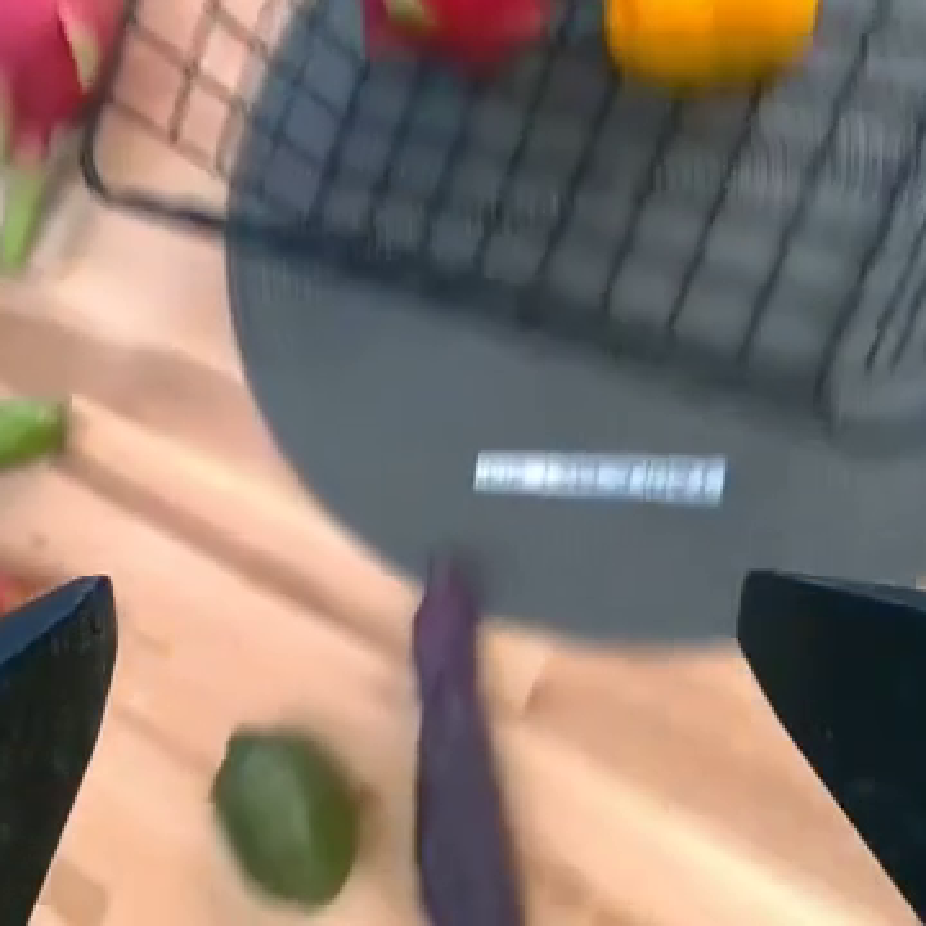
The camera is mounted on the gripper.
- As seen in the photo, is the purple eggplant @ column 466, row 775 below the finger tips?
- Yes.
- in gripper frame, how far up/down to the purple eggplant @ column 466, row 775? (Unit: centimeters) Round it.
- Down 17 centimeters.
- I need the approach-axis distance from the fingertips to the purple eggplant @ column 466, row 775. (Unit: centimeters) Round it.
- Around 17 centimeters.
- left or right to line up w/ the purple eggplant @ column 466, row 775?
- Right.
